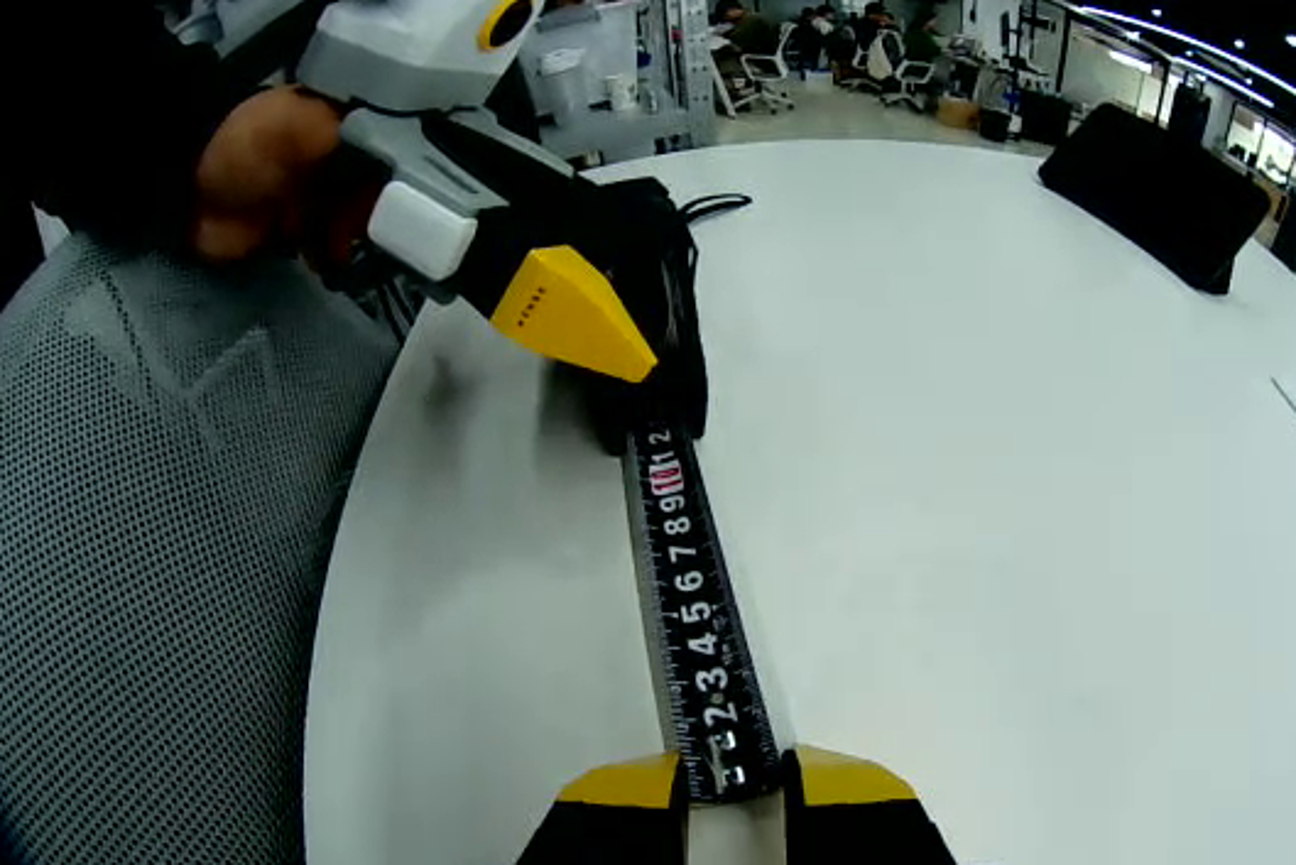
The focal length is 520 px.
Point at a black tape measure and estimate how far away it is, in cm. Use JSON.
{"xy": [719, 729], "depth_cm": 11.5}
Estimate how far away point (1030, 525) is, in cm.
16.1
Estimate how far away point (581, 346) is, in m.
0.141
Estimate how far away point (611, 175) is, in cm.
41.3
